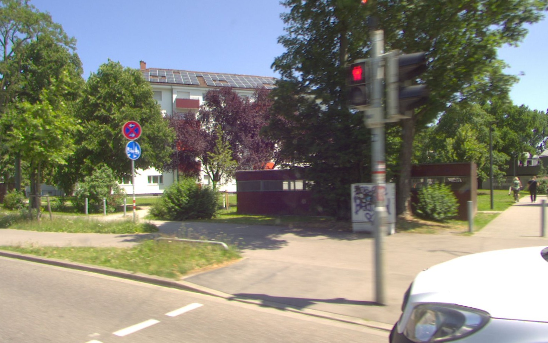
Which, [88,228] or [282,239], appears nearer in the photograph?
[282,239]

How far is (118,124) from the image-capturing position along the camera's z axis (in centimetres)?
2366

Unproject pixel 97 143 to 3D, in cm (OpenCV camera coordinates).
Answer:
(-1138, -173, 2334)

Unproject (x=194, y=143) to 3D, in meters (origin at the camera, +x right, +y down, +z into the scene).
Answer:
(-6.22, -2.10, 28.40)

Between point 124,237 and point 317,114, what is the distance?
279 inches

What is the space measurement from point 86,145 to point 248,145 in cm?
1150

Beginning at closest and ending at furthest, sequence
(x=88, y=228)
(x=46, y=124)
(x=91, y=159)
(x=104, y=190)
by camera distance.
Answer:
1. (x=88, y=228)
2. (x=46, y=124)
3. (x=104, y=190)
4. (x=91, y=159)

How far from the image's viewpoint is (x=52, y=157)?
13354 mm

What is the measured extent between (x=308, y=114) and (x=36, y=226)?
10.4m

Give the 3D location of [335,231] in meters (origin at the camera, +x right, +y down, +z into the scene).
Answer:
(1.91, 1.77, 11.22)

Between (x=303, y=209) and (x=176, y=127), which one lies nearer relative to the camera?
(x=303, y=209)

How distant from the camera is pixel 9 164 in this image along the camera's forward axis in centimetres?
3897

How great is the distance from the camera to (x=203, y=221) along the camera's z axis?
14538 mm

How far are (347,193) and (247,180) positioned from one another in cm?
788

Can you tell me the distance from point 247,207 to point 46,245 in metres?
11.1

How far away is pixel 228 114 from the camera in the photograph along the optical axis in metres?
29.1

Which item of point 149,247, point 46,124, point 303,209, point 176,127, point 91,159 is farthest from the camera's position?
point 176,127

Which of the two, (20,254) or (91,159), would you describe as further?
(91,159)

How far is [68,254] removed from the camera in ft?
26.2

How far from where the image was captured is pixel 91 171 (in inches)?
944

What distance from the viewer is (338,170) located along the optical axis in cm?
1305

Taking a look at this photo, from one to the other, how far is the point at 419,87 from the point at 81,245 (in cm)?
862

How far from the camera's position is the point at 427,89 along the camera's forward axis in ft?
14.1
